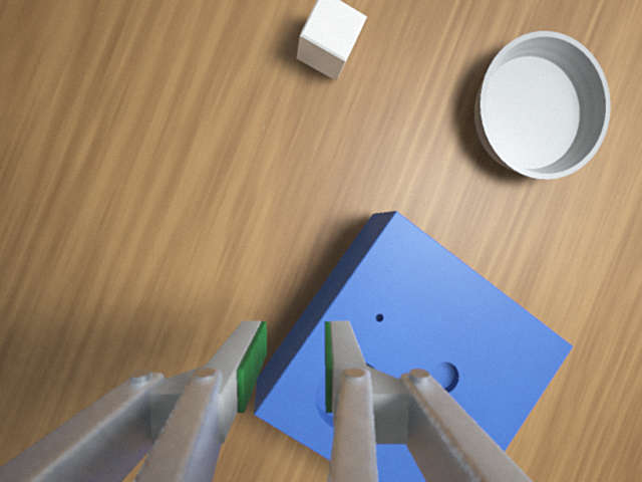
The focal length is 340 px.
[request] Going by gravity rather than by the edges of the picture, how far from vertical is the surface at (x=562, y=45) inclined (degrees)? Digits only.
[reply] 21
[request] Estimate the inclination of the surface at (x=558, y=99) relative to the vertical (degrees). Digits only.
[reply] 90
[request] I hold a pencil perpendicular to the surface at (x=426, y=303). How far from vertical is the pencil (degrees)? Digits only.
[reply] 0
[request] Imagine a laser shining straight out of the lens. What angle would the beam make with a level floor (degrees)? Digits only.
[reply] 81
